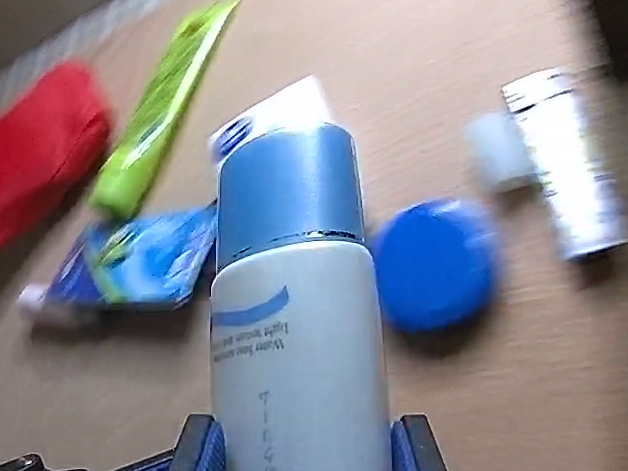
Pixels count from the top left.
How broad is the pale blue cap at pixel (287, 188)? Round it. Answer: 3 centimeters
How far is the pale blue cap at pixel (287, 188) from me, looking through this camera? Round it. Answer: 13 centimeters.
